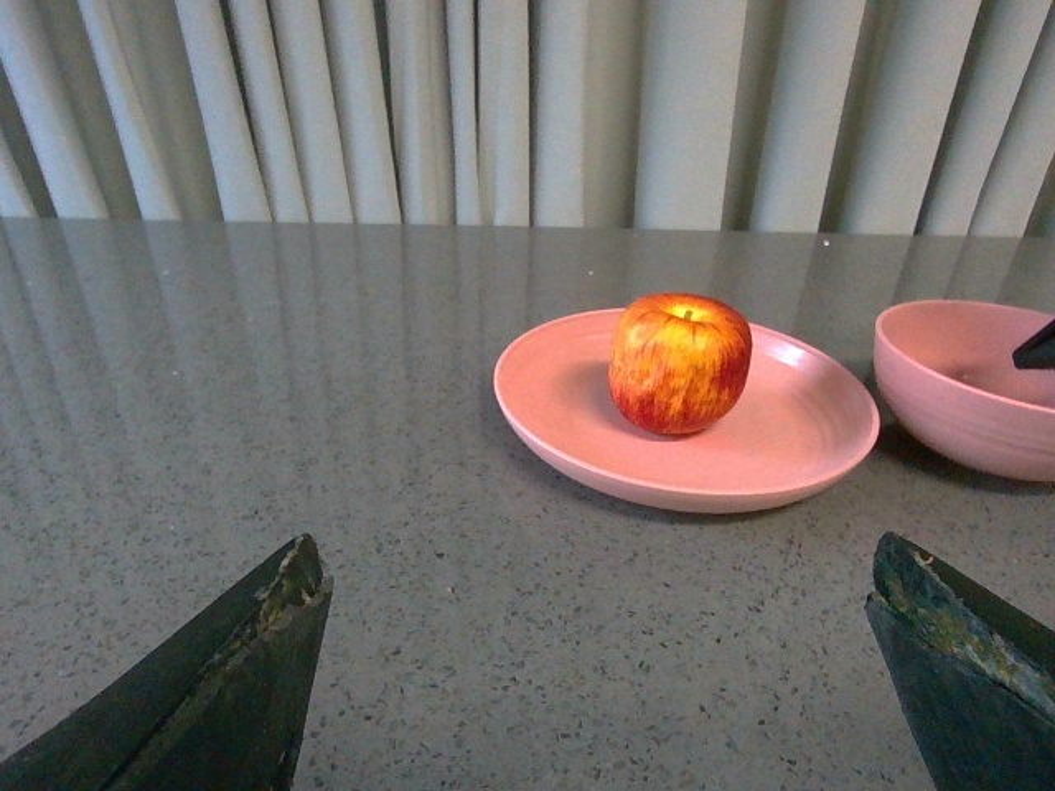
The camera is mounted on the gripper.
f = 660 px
Check which of the bowl and the plate @ x=800, y=427 is farther from the camera.
Answer:
the plate
For a 3 cm opening, is the apple narrow enough?
Answer:
no
